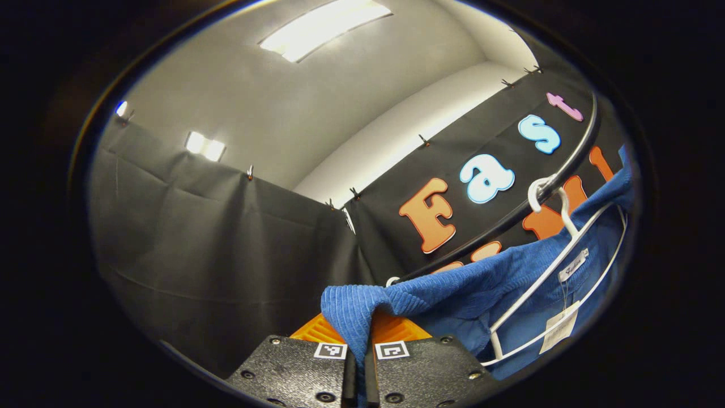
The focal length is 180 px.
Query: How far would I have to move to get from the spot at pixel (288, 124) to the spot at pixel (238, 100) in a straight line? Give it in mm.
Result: roughly 591 millimeters
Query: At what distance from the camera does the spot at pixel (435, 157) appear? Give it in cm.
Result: About 84.2 centimeters from the camera.
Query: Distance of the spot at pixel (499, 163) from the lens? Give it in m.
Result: It's roughly 0.577 meters from the lens.
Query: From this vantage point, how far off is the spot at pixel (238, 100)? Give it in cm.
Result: Depth: 100.8 centimeters.
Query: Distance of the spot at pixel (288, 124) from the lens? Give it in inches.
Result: Estimated at 58.8 inches.
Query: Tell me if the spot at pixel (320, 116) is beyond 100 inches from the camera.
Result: No.
